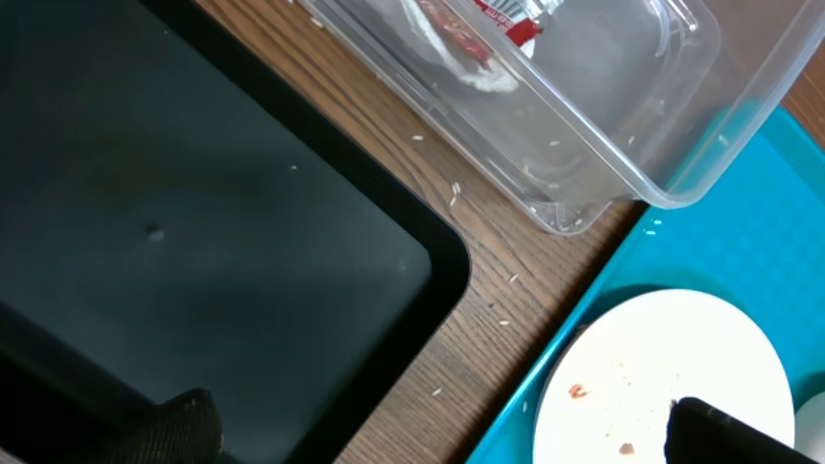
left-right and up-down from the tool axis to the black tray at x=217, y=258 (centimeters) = 12 left and 4 down
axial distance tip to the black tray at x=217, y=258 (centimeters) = 14
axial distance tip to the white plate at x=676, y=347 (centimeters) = 17
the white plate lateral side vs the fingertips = right
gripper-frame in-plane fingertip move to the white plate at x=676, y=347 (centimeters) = 15 right and 12 down
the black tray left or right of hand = left
